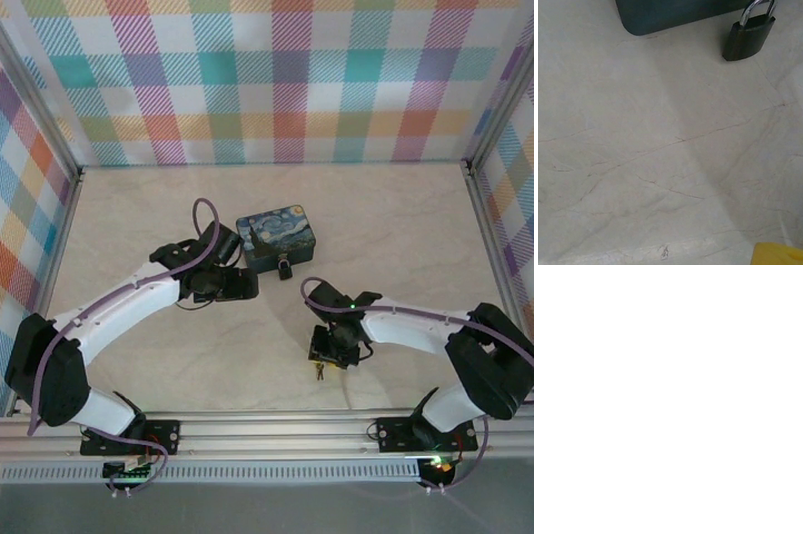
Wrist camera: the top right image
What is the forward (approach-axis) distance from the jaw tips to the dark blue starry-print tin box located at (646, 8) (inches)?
Around 4.3 inches
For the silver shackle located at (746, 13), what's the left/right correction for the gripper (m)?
Right 0.073 metres
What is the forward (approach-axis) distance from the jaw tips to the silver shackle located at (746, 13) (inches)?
Around 5.3 inches
